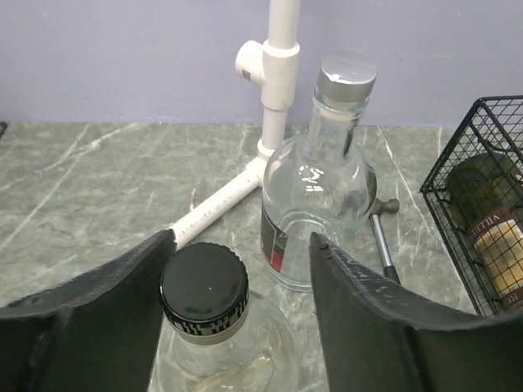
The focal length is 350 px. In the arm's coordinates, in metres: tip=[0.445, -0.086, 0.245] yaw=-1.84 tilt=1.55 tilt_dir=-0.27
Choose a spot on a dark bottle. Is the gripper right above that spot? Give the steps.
Dark bottle: at (511, 230)
Going straight down, the gripper lands at: (243, 366)
Gap right in the picture ≈ 0.249 m
Gap up in the picture ≈ 0.103 m
Picture right, in the arm's axes = (cos(yaw), sin(yaw)) = (cos(-1.84), sin(-1.84)) = (-0.266, -0.964)
Picture up, in the arm's axes = (-sin(yaw), cos(yaw)) = (0.964, -0.266)
Move = gap right × picture right + gap up × picture up = 0.249 × (-0.266, -0.964) + 0.103 × (0.964, -0.266) = (0.033, -0.267) m
Goal = tip + move = (0.445, -0.086) + (0.033, -0.267) = (0.478, -0.353) m
Length of the move = √(0.033² + (-0.267)²) = 0.269 m
Lined up (within 0.02 m)? 0.269 ≥ 0.02, so no
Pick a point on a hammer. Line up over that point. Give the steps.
Hammer: at (388, 206)
Going straight down, the gripper lands at: (243, 366)
Gap right in the picture ≈ 0.166 m
Gap up in the picture ≈ 0.172 m
Picture right, in the arm's axes = (cos(yaw), sin(yaw)) = (cos(-1.84), sin(-1.84)) = (-0.266, -0.964)
Picture up, in the arm's axes = (-sin(yaw), cos(yaw)) = (0.964, -0.266)
Move = gap right × picture right + gap up × picture up = 0.166 × (-0.266, -0.964) + 0.172 × (0.964, -0.266) = (0.122, -0.206) m
Goal = tip + move = (0.445, -0.086) + (0.122, -0.206) = (0.567, -0.292) m
Length of the move = √(0.122² + (-0.206)²) = 0.239 m
Lined up to begin with (within 0.02 m)? 0.239 ≥ 0.02, so no
